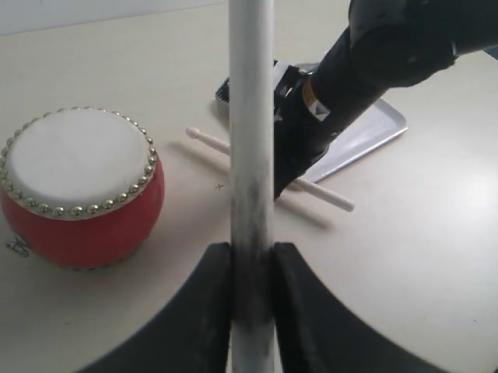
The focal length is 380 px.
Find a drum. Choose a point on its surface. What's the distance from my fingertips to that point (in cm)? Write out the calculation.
Where the fingertips would meet: at (252, 270), depth: about 12.0 cm
Drum: at (82, 175), depth: about 30.7 cm
Forward = object depth - fingertip depth = 30.7 - 12.0 = 18.7 cm
Right of the fingertips: about -13.4 cm
Down from the fingertips: about -2.7 cm
Total distance = sqrt(forward^2 + right^2 + down^2) = sqrt(18.7^2 + (-13.4)^2 + (-2.7)^2) = 23.2 cm
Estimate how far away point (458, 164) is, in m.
0.566
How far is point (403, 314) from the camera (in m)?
0.395
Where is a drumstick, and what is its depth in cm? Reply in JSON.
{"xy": [317, 190], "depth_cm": 47.2}
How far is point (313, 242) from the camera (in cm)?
43.2
